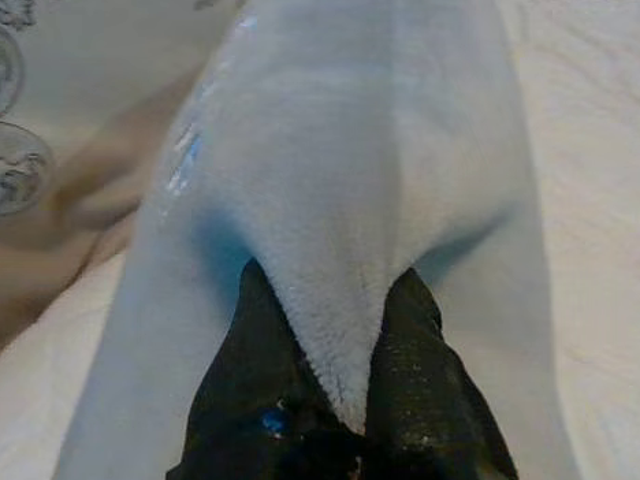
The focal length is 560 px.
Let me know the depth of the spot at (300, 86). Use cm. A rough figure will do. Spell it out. Eleven centimetres
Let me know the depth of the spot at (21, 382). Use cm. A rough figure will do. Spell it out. Thirty-four centimetres
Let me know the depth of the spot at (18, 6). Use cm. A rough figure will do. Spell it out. Thirty-five centimetres
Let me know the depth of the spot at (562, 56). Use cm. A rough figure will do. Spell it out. Seventy-five centimetres
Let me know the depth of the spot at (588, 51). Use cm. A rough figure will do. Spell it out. Seventy-seven centimetres
